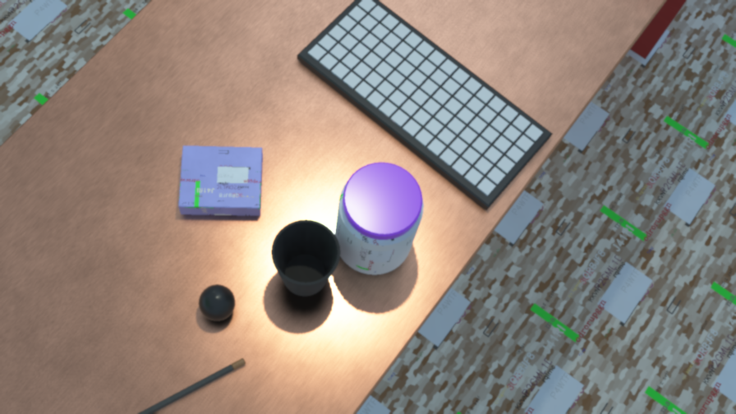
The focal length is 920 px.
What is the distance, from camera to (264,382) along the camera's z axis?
3.266 ft

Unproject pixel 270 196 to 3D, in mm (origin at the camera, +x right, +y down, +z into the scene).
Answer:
(-114, -12, 1074)

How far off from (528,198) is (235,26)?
1.08 meters

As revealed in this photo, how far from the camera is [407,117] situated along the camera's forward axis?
3.629 feet

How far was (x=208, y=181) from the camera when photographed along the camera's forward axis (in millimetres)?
1047

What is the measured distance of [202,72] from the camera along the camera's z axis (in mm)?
1126

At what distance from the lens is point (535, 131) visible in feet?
3.65

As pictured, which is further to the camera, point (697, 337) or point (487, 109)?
point (697, 337)

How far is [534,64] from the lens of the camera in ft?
3.83

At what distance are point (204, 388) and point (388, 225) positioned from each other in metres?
0.27

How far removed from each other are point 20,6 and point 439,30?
4.442 ft

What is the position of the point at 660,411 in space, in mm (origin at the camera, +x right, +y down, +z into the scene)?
(610, 428, 1918)

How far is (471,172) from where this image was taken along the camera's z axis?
1.09m

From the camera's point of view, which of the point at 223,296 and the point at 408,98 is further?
the point at 408,98

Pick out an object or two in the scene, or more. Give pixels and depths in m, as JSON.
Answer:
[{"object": "ball", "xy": [217, 302], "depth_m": 0.983}, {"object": "keyboard", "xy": [425, 98], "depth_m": 1.117}, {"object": "cup", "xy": [305, 255], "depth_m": 1.047}, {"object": "jar", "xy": [378, 218], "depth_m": 0.936}]

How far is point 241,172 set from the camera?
1.05 metres

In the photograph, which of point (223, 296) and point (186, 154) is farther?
point (186, 154)

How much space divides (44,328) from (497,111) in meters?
0.58
